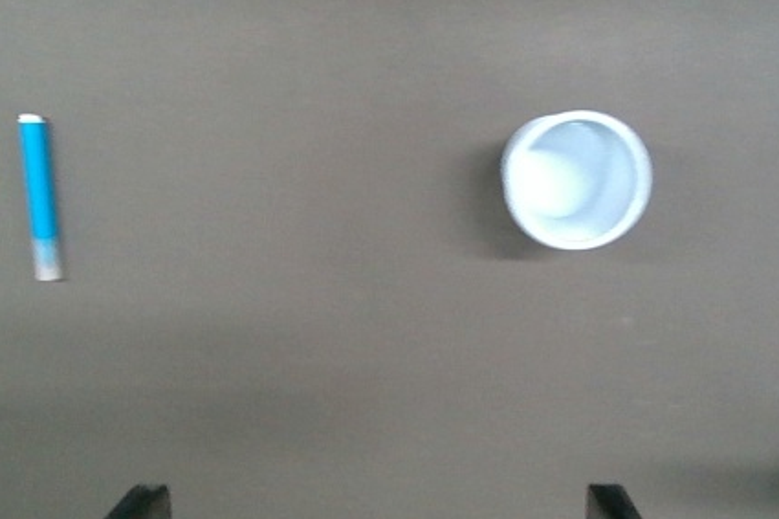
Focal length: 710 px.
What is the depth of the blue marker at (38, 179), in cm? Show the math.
Actual size ≈ 13.2 cm
Edges: (32, 115), (49, 279)
Apparent size = √((49 - 32)² + (279 - 115)²) = 165 px
Depth = focal length · actual size / apparent size = 710 · 13.2 / 165 = 56.8 cm
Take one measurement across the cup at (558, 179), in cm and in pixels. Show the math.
Actual size ≈ 9.5 cm
Edges: (503, 179), (651, 179)
Apparent size = 651 - 503 = 148 px
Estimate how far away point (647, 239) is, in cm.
56.7
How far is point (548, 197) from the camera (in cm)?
55.7
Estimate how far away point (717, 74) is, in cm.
54.2
